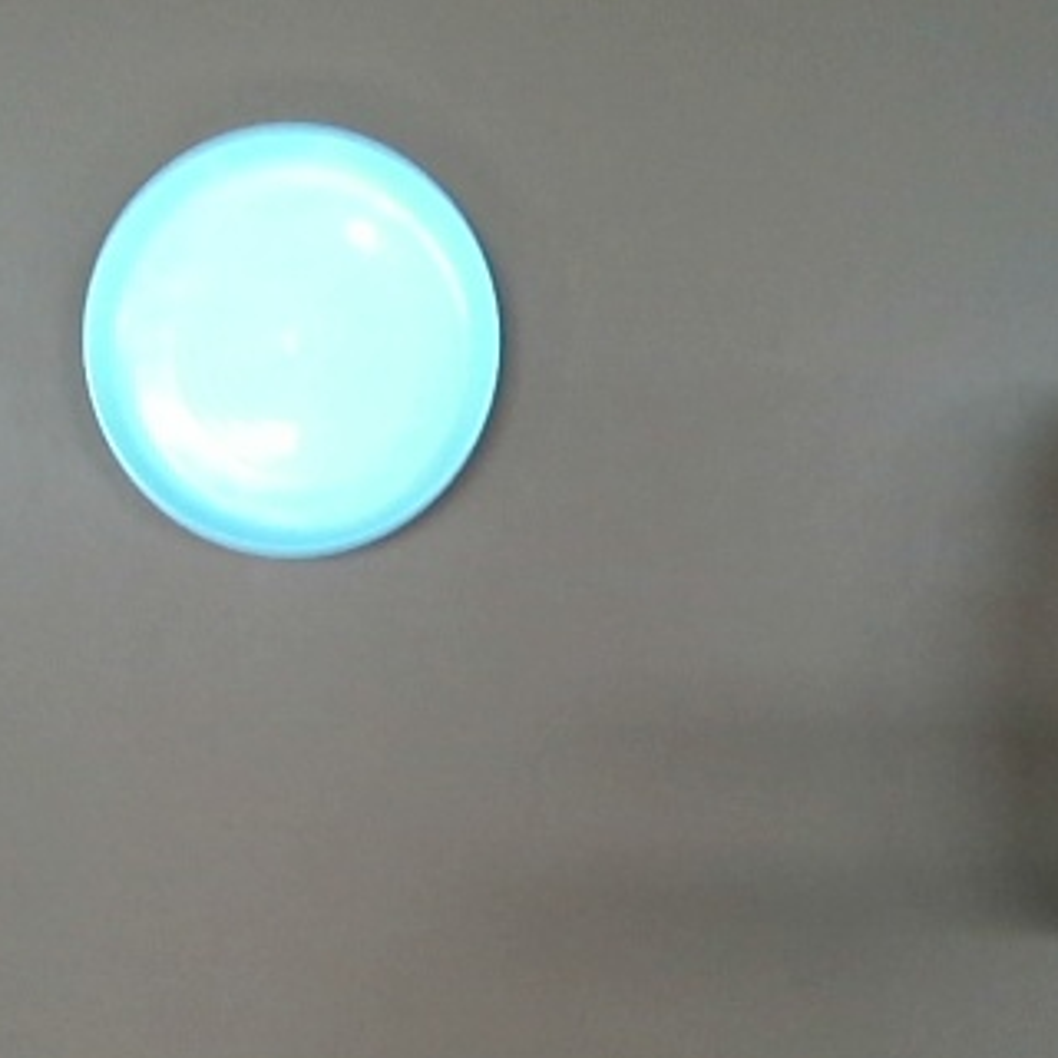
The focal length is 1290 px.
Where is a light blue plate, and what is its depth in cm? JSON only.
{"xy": [295, 295], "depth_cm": 57.8}
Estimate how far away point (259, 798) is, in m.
0.610
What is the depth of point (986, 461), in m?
0.584
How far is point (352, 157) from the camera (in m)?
0.562
